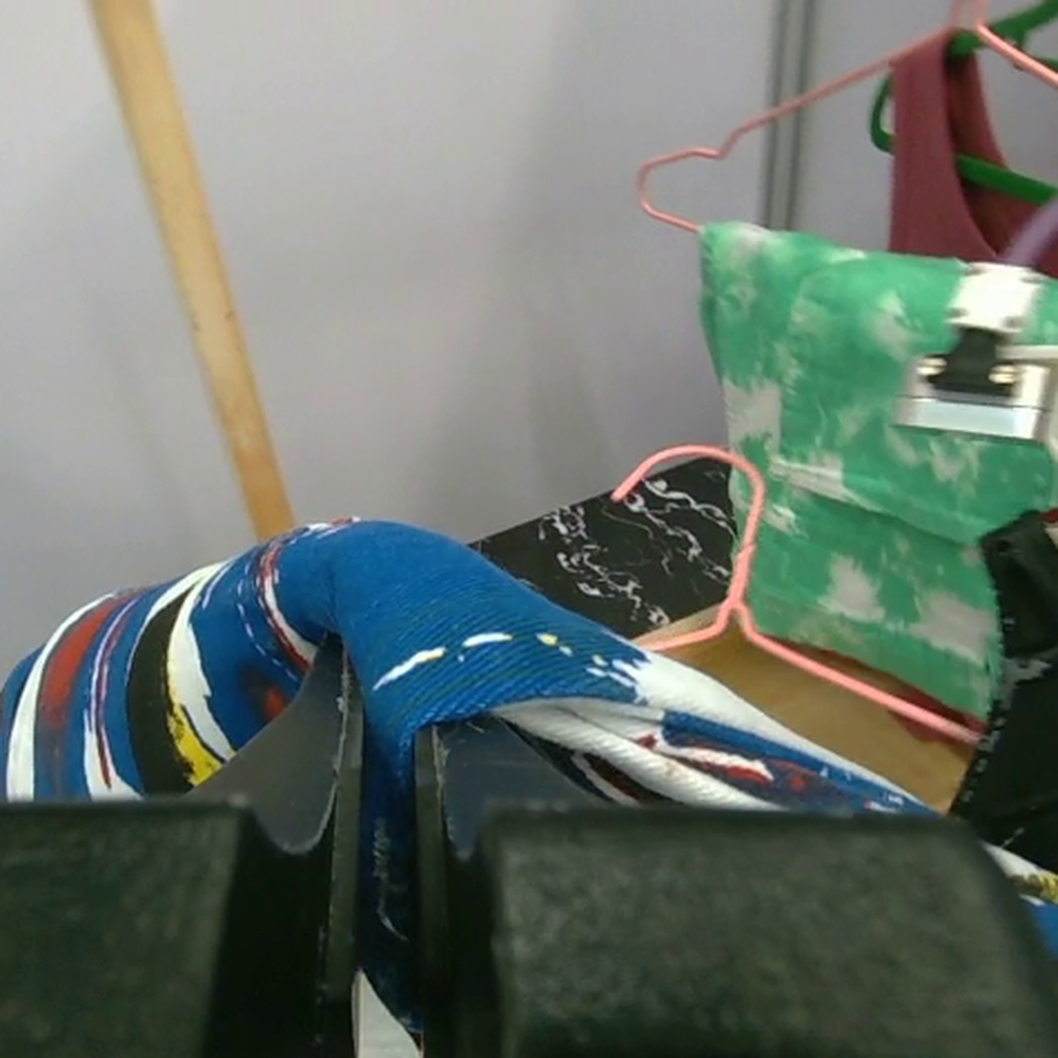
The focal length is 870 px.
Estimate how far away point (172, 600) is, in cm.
18.4
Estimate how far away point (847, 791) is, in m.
0.112
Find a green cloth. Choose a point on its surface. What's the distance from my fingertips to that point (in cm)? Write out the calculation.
Where the fingertips would meet: pixel (399, 655), depth ≈ 14.9 cm
Green cloth: pixel (869, 573), depth ≈ 53.1 cm
Ahead = object depth − fingertip depth = 53.1 − 14.9 = 38.2 cm
Right of the fingertips ≈ 28.4 cm
Down from the fingertips ≈ 0.0 cm
Total distance = √(ahead² + right² + down²) = √(38.2² + 28.4² + 0.0²) = 47.6 cm
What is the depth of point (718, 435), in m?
1.000
